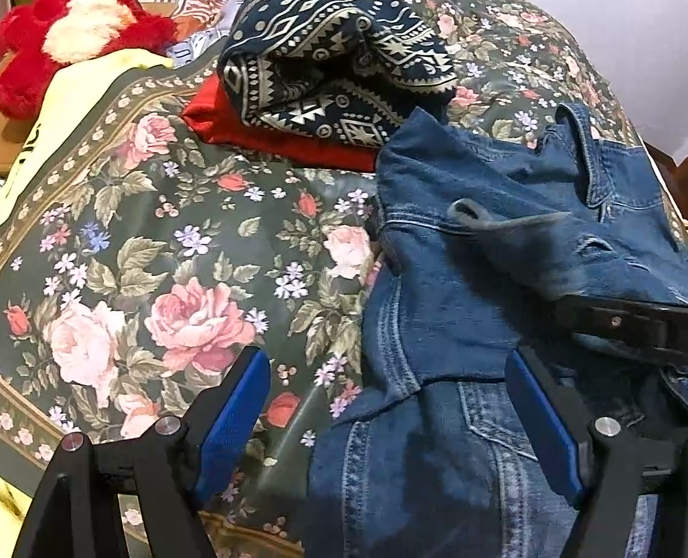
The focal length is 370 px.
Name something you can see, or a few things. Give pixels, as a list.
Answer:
- red plush toy (71, 32)

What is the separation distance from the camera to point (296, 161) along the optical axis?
0.29 metres

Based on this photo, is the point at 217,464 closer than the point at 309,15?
Yes

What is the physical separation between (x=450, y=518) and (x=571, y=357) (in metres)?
0.11

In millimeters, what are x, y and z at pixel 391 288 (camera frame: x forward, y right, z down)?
(225, 29, 6)

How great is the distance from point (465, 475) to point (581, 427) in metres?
0.09

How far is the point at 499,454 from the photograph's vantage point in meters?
0.14

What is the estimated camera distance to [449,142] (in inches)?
9.32

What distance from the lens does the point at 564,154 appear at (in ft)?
0.90

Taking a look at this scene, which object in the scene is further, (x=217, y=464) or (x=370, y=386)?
(x=370, y=386)

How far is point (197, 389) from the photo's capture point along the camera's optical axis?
182 millimetres

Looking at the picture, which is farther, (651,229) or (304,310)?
(651,229)

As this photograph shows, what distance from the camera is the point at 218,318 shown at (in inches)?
7.79

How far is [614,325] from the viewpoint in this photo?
0.12 meters

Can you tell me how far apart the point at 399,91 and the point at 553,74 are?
39.7 centimetres

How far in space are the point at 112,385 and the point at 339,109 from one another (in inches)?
9.48

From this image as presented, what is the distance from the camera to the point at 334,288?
0.24 metres

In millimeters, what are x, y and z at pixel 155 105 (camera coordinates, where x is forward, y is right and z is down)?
(246, -158, -136)
